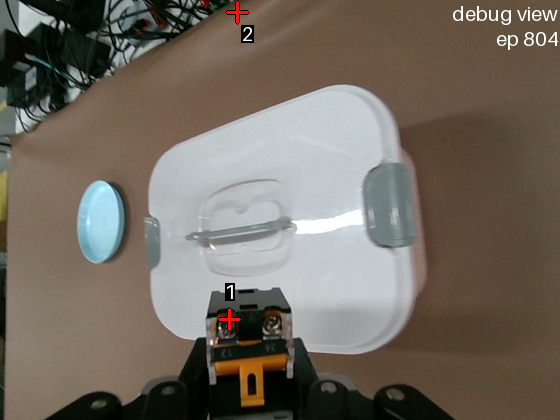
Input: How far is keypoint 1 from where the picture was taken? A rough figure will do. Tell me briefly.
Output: Roughly 130 mm from the viewpoint.
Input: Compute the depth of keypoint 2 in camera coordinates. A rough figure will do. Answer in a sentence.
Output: It's 623 mm away.
